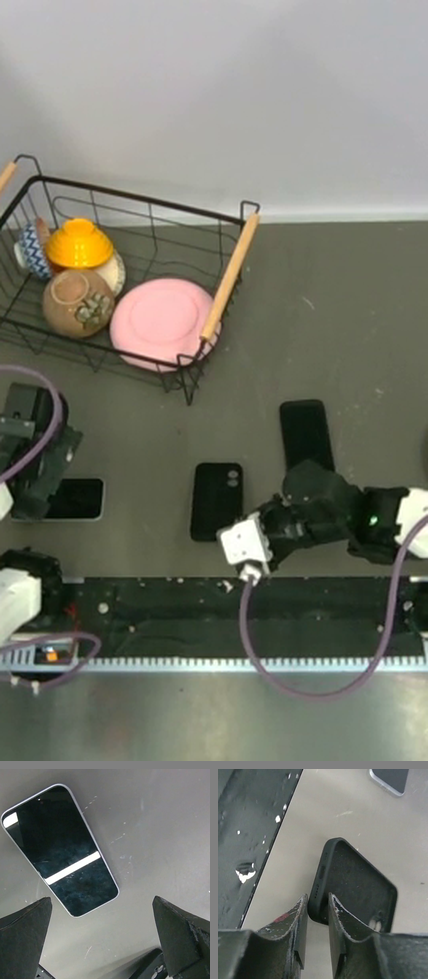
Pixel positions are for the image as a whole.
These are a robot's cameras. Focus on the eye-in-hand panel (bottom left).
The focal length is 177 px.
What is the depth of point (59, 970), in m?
0.28
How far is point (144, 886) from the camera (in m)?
0.24
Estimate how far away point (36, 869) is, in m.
0.19
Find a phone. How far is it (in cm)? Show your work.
Pixel: (59, 850)
Opposite edges: (31, 798), (90, 910)
Size in the image = √((90 - 31)² + (910 - 798)²) = 127 px
Real size ≈ 14.3 cm
Depth = focal length · real size / size in the image = 177 · 14.3 / 127 = 19.9 cm
